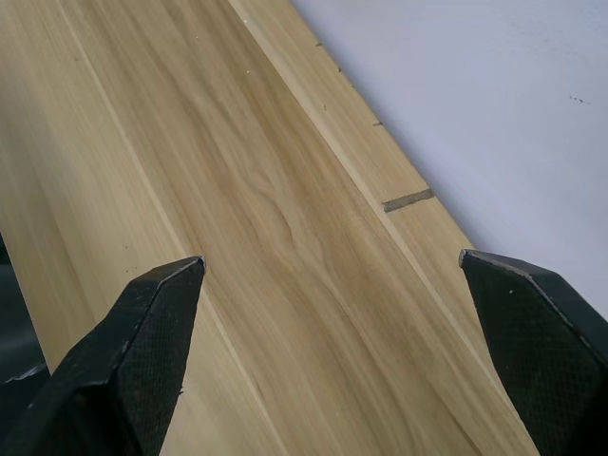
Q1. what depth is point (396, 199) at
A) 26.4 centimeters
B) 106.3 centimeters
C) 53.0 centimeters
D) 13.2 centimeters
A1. A

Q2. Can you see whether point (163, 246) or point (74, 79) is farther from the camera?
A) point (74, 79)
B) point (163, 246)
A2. A

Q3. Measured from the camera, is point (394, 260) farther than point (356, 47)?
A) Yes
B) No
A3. B

